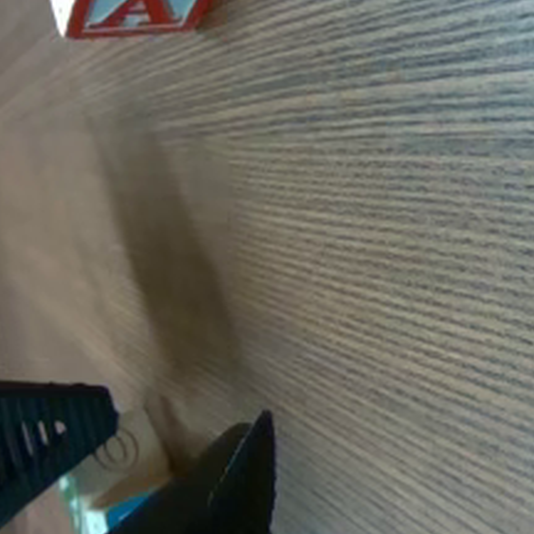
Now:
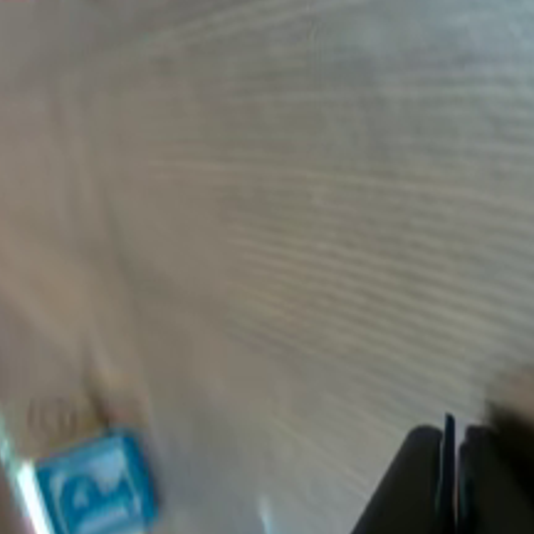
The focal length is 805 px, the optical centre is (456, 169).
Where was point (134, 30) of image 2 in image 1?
[273, 80]
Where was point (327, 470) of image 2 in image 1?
[460, 528]
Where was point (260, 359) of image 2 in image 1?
[388, 411]
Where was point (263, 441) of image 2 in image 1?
[379, 492]
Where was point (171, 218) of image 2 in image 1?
[292, 265]
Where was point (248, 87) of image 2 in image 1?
[413, 146]
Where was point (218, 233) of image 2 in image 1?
[352, 284]
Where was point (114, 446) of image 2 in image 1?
hidden
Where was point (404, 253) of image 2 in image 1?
out of view
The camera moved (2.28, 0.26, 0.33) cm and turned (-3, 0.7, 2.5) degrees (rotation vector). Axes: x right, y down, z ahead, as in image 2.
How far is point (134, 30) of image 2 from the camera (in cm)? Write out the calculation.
Same point in image 1: (273, 80)
Lens distortion: small
Without the rotation = (273, 80) rotated by (3, -0.7, -2.5) degrees = (257, 45)
Disparity in x = 257 - 134 = 123 px
Pixels from centre = 257 - 456 = -199 px
Depth = (focal length · move right - pixels from centre · move ahead) / disparity = (805 · 2.28 - (-199) · 0.33) / 123 = (1835.4 - (-65.67)) / 123 = 1901.07 / 123 = 15.5 cm
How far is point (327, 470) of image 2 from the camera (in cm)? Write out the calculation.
Same point in image 1: (460, 528)
Lens distortion: small
Without the rotation = (460, 528) rotated by (3, -0.7, -2.5) degrees = (465, 478)
Disparity in x = 465 - 327 = 138 px
Pixels from centre = 465 - 456 = 9 px
Depth = (focal length · move right - pixels from centre · move ahead) / disparity = (805 · 2.28 - 9 · 0.33) / 138 = (1835.4 - 2.97) / 138 = 1832.43 / 138 = 13.3 cm
